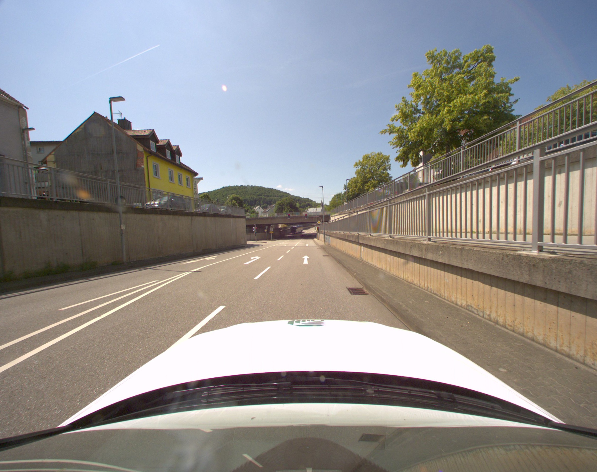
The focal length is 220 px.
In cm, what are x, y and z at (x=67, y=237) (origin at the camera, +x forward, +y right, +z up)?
(949, -952, -8)

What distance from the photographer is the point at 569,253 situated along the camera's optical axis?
8.34ft

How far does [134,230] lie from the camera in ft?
42.7

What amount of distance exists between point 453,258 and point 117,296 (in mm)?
7683

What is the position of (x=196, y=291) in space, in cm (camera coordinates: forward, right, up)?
(629, -281, -150)

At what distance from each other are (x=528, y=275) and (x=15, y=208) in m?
13.5

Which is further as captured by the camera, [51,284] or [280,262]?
[280,262]

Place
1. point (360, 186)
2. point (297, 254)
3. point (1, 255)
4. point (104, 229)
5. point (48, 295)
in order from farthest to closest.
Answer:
point (360, 186)
point (297, 254)
point (104, 229)
point (1, 255)
point (48, 295)

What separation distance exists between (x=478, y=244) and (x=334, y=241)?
1932 centimetres

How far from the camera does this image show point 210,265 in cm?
1171

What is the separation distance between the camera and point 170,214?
16.4 metres

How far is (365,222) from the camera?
1070cm

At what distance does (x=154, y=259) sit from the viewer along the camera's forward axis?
14205mm

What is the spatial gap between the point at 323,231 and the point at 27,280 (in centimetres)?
3370

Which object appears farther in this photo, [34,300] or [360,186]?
[360,186]

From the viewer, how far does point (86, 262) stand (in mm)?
10182

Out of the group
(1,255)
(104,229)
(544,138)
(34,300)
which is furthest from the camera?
(104,229)

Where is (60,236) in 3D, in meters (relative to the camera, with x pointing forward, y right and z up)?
(9.23, -9.54, -0.03)

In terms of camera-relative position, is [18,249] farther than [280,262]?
No

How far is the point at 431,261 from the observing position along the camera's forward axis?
4894 millimetres

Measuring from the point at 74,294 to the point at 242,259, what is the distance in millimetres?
8966

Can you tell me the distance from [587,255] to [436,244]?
88.3 inches

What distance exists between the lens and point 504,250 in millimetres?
2944
